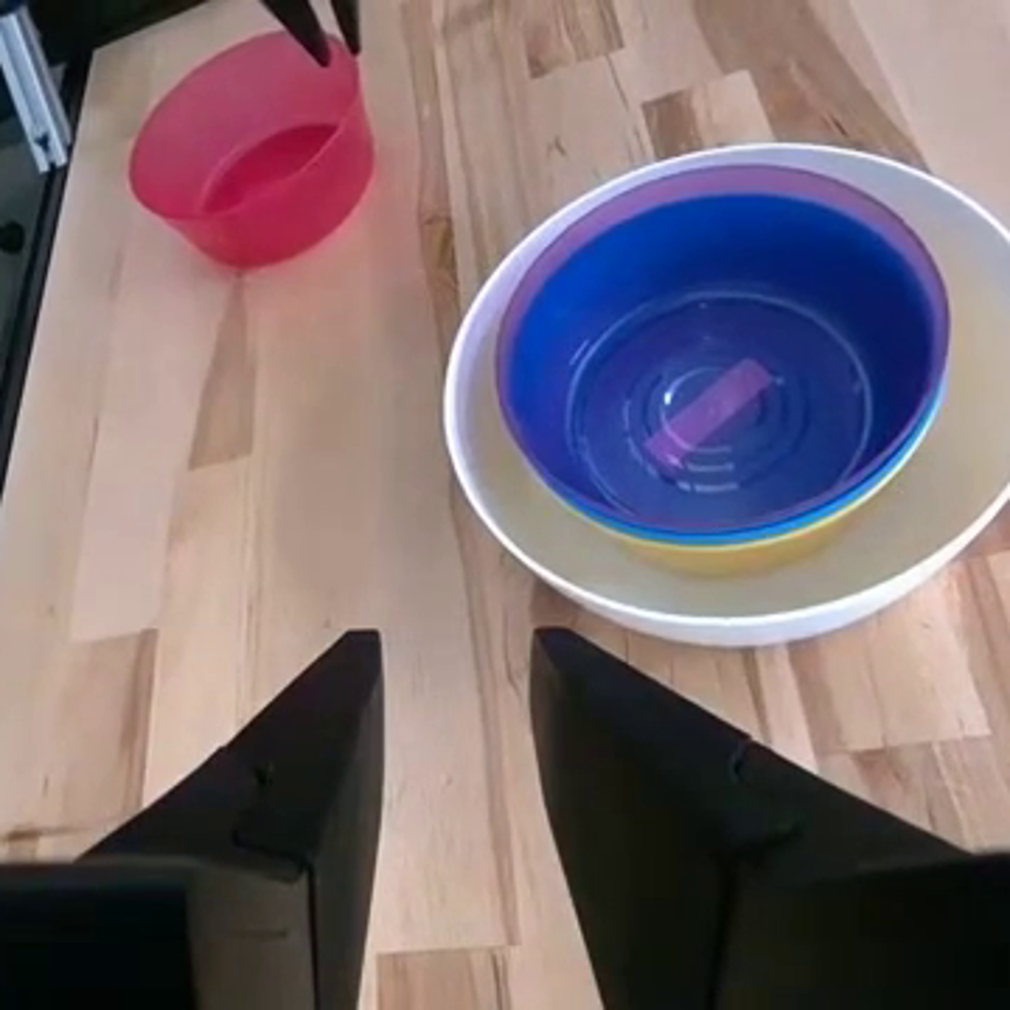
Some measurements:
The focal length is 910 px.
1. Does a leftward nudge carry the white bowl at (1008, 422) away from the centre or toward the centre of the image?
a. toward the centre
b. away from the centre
a
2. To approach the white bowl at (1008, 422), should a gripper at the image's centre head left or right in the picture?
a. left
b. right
b
